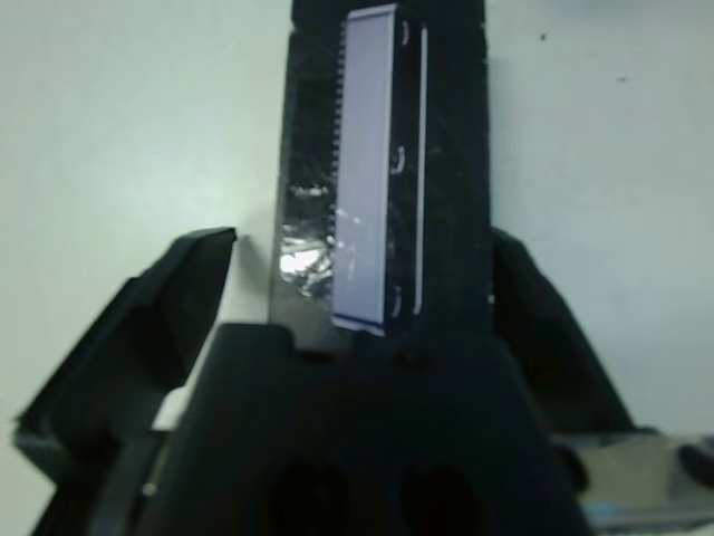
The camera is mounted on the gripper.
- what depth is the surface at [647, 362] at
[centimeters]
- Approximately 10.4 cm
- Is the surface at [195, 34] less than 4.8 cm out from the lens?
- No
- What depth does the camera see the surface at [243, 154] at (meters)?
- Approximately 0.112 m
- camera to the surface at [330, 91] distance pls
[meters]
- Approximately 0.092 m
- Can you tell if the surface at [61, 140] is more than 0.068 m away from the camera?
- Yes
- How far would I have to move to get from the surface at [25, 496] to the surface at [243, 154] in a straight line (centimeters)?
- Approximately 14.0 cm
